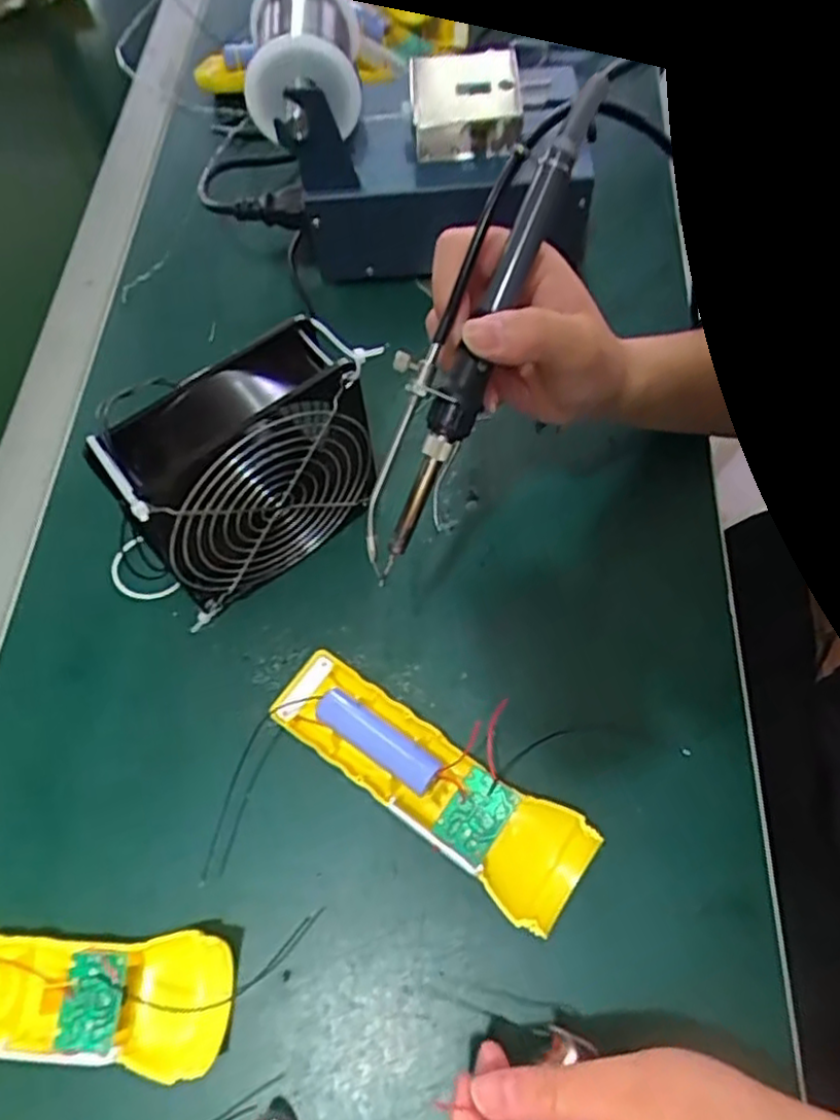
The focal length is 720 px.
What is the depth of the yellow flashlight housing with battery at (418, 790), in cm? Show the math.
Edge pixels: (276, 697), (575, 890)
Actual span across the view ≈ 17.1 cm
Span in the image = √((575 - 276)² + (890 - 697)²) = 356 px
Depth = focal length · actual span / span in the image = 720 · 17.1 / 356 = 34.6 cm
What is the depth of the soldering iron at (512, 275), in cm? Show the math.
Edge pixels: (584, 85), (385, 579)
Actual span across the view ≈ 21.6 cm
Span in the image = √((584 - 385)² + (579 - 85)²) = 533 px
Depth = focal length · actual span / span in the image = 720 · 21.6 / 533 = 29.2 cm
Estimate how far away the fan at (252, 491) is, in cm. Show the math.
Edge pixels: (120, 592), (382, 347)
Actual span across the view ≈ 18.2 cm
Span in the image = √((382 - 120)² + (592 - 347)²) = 359 px
Depth = focal length · actual span / span in the image = 720 · 18.2 / 359 = 36.5 cm
